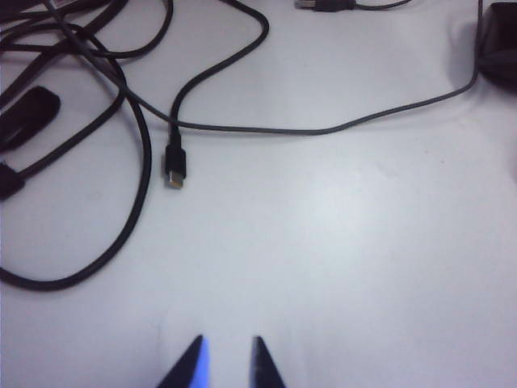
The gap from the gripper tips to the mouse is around 24.1 cm.
